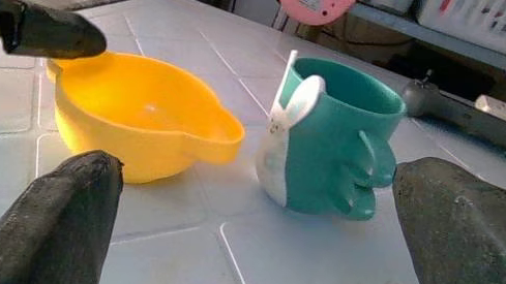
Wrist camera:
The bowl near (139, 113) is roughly 11.0 centimetres across.
